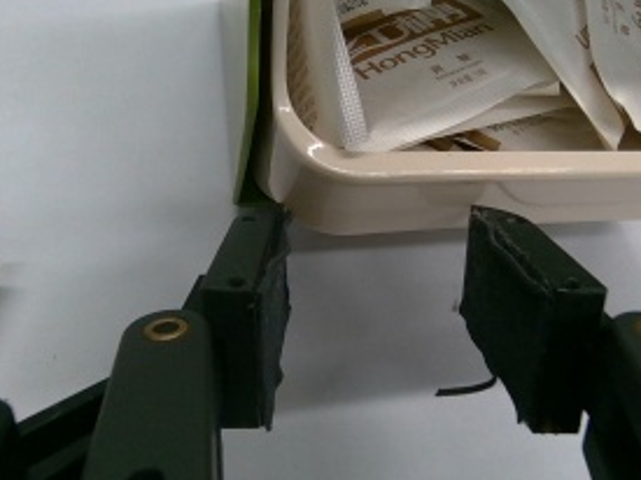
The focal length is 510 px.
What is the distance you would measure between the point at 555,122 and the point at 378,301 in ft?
0.221

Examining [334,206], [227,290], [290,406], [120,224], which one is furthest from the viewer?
[120,224]

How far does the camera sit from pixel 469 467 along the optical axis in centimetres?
12.0

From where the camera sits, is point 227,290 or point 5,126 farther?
point 5,126

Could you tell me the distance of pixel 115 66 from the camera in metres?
0.183

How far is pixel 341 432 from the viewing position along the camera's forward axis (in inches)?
4.75

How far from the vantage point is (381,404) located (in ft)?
0.414

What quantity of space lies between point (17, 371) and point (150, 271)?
38mm

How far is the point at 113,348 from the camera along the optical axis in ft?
0.407

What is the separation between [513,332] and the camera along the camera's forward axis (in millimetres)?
80

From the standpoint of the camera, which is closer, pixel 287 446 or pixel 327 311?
pixel 287 446

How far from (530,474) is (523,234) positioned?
0.069m

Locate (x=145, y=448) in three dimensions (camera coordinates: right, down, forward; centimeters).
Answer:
(-1.8, 2.1, 5.1)

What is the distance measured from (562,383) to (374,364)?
0.205ft

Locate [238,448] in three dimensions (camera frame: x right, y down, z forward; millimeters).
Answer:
(-19, 47, 115)

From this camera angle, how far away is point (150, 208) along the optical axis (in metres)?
0.150

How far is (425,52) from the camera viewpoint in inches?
5.03

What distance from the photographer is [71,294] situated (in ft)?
0.427

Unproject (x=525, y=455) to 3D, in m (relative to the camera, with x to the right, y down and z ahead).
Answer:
(0.051, 0.053, 0.124)

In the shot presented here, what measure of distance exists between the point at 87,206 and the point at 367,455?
0.338 feet

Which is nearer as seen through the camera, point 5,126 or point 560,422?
point 560,422

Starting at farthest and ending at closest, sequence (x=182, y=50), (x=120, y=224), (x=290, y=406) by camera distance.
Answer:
(x=182, y=50), (x=120, y=224), (x=290, y=406)

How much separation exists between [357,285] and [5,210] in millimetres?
101
